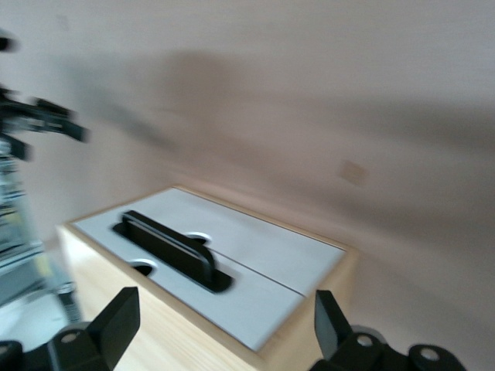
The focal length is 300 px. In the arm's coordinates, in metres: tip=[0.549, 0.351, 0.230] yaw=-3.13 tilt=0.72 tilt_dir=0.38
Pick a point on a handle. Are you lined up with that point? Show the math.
Handle: pixel (172, 251)
Spot straight below the gripper: (370, 181)
Error right in the image ≈ -0.157 m
Error up in the image ≈ -0.070 m
Image right, in the arm's axes = (cos(yaw), sin(yaw)) = (cos(-3.13), sin(-3.13)) = (-1.000, -0.012)
Image up, in the arm's axes = (-sin(yaw), cos(yaw)) = (0.012, -1.000)
Move = error right * image right + error up * image up = -0.157 * (-1.000, -0.012) + (-0.070) * (0.012, -1.000) = (0.156, 0.072) m
New position = tip + move = (0.549, 0.351) + (0.156, 0.072) = (0.705, 0.423) m
Distance to move = sqrt(0.156^2 + 0.072^2) = 0.172 m
Lined up (within 0.02 m)? 0.172 >= 0.02, so no
